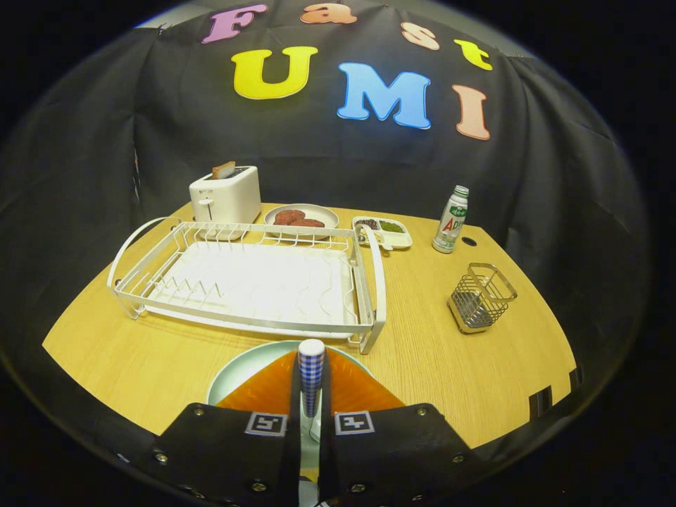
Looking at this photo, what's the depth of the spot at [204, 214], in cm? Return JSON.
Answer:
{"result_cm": 43.7}
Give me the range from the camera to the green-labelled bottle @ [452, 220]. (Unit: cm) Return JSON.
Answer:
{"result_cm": 51.7}
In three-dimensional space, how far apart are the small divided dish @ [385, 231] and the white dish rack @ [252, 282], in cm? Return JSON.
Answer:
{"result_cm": 37.6}
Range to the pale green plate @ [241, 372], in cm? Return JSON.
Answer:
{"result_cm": 22.2}
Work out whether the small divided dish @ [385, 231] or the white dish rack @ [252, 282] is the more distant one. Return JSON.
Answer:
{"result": "small divided dish"}
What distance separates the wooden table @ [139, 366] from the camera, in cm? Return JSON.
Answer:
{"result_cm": 19.0}
